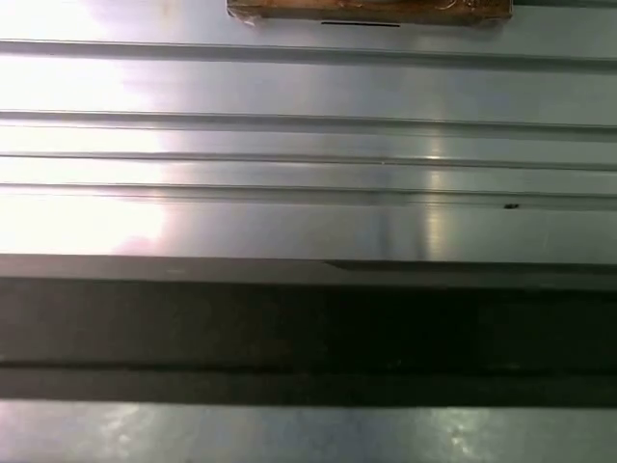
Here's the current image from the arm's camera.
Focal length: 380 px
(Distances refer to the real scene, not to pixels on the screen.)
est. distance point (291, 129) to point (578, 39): 17.5 cm
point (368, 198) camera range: 21.9 cm
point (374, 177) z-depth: 22.0 cm
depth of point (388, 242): 21.9 cm
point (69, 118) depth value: 21.3 cm
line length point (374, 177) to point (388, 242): 3.8 cm
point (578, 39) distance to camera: 21.9 cm
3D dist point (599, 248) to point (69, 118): 31.4 cm
